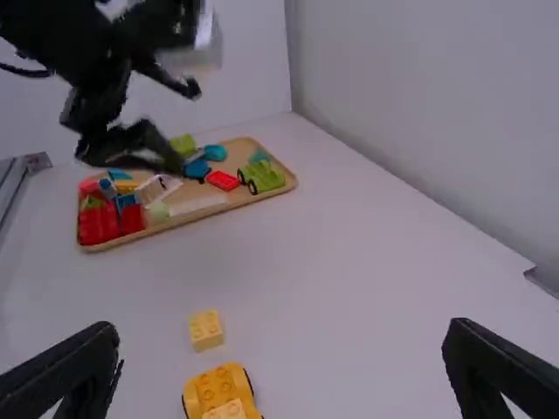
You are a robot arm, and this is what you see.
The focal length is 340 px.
**Imagine sliding the car seen at [260, 176] to where the block seen at [206, 332] is: how far left/right, up/down and forward/back does it go, by the camera's axes?**
4.2 cm to the left, 19.1 cm down, 25.5 cm back

**Would a finger opening of 6 cm be too small for the block seen at [206, 332]?**
Nope

